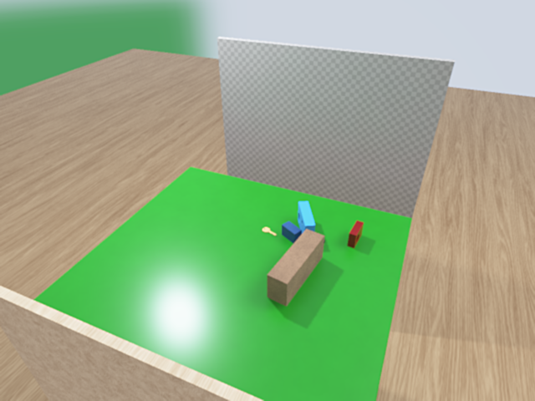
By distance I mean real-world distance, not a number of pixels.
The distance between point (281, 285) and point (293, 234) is 8.5 inches.
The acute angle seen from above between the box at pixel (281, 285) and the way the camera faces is 32°.
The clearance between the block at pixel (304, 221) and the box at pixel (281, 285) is 1.1 inches.
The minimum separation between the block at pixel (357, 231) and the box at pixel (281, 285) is 3.4 inches.
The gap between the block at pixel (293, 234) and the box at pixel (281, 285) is 1.4 inches.
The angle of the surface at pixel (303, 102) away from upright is 0°.
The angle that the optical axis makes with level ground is 35°.
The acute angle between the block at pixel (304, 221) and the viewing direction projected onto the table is 5°.
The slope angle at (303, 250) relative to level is 0°.
